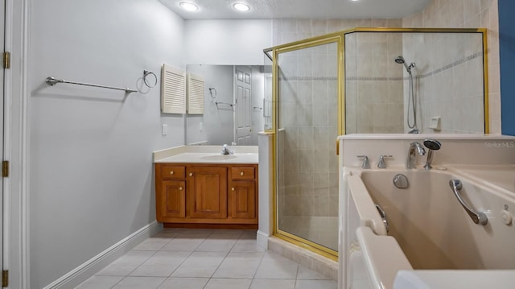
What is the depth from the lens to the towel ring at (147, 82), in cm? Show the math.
Opposite edges: (150, 71), (150, 88)
Actual size parallel to the image plane ~ 16.4 cm
Size in pixels = 88 - 71 = 17 px
Focal length ~ 310 px
Distance = focal length * actual size / size in pixels = 310 * 16.4 / 17 = 299.1 cm
